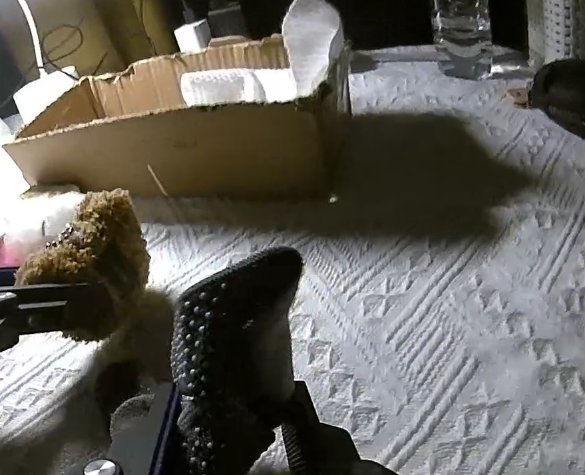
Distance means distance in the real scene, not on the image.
As the crow flies, the spot at (342,360) to the spot at (494,336) is 6.5 centimeters.
The spot at (351,460) is at a depth of 8.2 centimeters.
From the spot at (155,100) to the spot at (350,147) it is 19.2 centimeters.
The Euclidean distance from the spot at (498,148) to the spot at (351,460) measures 24.5 centimeters.
Between the spot at (350,147) and the spot at (155,100), the more distant from the lens is the spot at (155,100).
The spot at (402,452) appears at a camera distance of 12.3 centimeters.
Seen from the camera, of the spot at (494,336) and the spot at (498,148) the further one is the spot at (498,148).
The depth of the spot at (342,360) is 15.6 centimeters.
